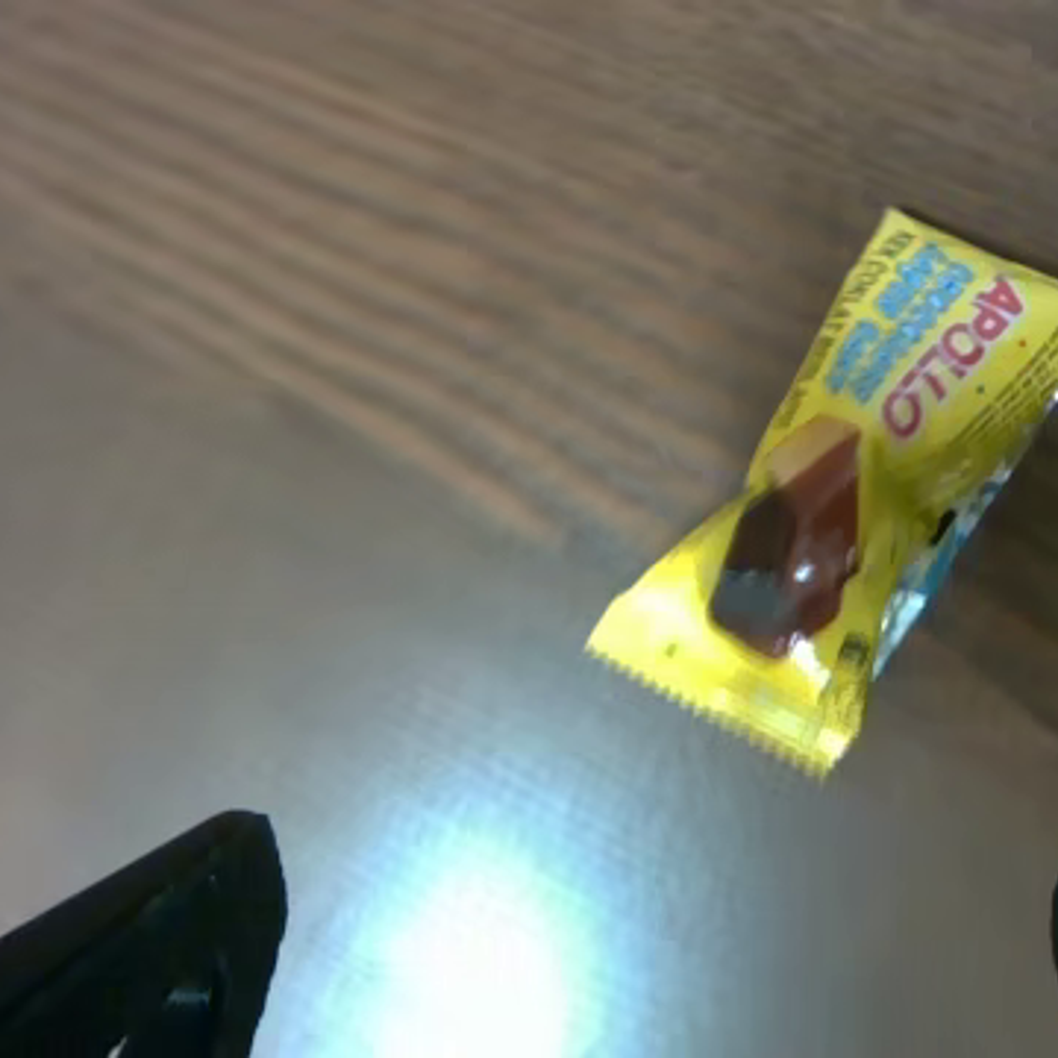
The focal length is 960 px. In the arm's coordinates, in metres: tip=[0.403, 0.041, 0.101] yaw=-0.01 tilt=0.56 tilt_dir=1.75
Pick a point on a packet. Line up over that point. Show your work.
Packet: at (756, 627)
Where the gripper would land: (716, 733)
Gap right in the image ≈ 0.009 m
Gap up in the image ≈ 0.023 m
Image right, in the arm's axes = (cos(yaw), sin(yaw)) = (cos(-0.01), sin(-0.01)) = (1.000, -0.010)
Image up, in the arm's axes = (-sin(yaw), cos(yaw)) = (0.010, 1.000)
Move = gap right * image right + gap up * image up = 0.009 * (1.000, -0.010) + 0.023 * (0.010, 1.000) = (0.009, 0.023) m
New position = tip + move = (0.403, 0.041) + (0.009, 0.023) = (0.412, 0.064) m
Distance to move = sqrt(0.009^2 + 0.023^2) = 0.025 m
Lined up already (within 0.02 m)? 0.025 >= 0.02, so no
